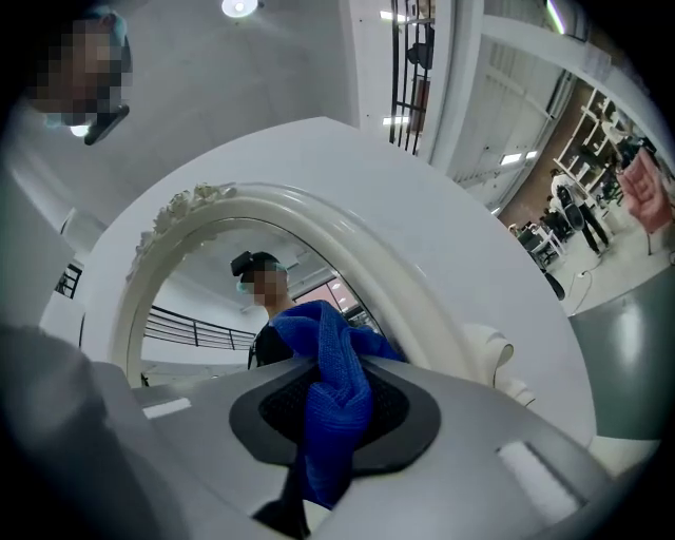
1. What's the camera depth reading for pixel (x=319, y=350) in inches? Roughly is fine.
4
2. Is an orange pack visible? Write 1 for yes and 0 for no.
0
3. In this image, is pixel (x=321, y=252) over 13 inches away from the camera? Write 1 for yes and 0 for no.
0
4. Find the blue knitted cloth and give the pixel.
(x=335, y=349)
